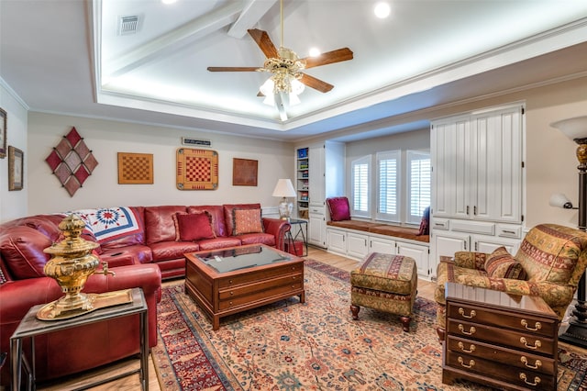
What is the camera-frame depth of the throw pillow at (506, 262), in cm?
213.9
